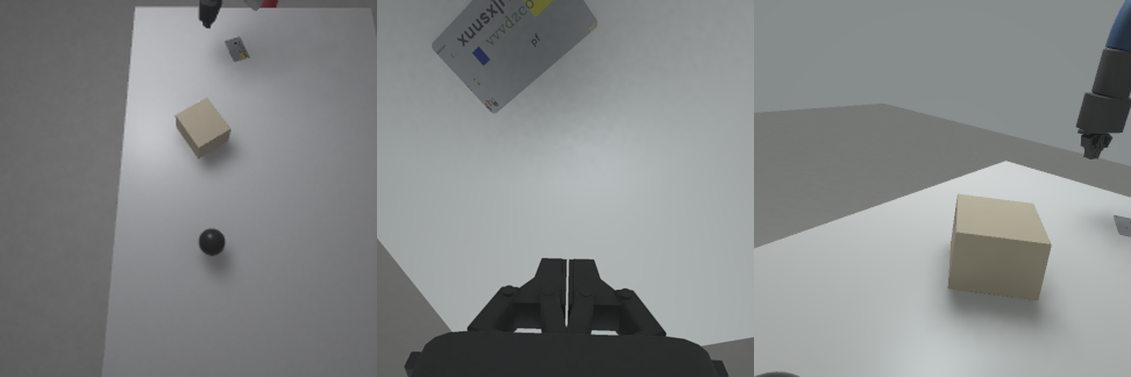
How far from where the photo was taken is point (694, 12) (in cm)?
17.9

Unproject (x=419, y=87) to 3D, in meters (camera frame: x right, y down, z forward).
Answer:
(-0.093, -0.065, 0.203)

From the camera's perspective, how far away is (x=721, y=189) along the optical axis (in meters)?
0.237

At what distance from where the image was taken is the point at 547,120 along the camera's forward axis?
0.213m

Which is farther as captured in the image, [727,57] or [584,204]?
[584,204]

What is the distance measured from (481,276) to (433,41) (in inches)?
7.68

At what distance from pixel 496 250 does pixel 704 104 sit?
0.642ft

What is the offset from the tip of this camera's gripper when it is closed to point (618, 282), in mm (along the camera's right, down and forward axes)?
(48, 48, 144)

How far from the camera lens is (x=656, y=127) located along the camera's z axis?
0.702 feet

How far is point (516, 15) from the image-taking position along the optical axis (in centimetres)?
18.1

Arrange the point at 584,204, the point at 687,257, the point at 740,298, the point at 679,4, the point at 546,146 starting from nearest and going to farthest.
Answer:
the point at 679,4 → the point at 546,146 → the point at 584,204 → the point at 687,257 → the point at 740,298

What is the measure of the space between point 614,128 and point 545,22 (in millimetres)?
78

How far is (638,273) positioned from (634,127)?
0.136m

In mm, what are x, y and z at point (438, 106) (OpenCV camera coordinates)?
(-84, -54, 210)

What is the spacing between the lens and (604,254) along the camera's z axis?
0.272 meters

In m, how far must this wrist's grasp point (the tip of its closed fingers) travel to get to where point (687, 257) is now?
0.165

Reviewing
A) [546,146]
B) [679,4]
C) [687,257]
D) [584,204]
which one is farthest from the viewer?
[687,257]

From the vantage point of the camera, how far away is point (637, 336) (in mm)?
89

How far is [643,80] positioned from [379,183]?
8.03 inches

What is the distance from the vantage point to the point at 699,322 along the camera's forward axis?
315 mm

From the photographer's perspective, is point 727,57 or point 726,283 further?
point 726,283

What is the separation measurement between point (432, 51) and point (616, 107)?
4.67 inches

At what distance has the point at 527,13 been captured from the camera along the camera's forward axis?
18.0 centimetres

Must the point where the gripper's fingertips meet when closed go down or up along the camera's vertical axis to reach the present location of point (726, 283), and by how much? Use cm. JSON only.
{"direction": "down", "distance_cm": 4.8}

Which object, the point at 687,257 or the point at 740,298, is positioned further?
the point at 740,298

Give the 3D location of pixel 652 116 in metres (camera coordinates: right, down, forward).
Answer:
(0.058, -0.048, 0.210)
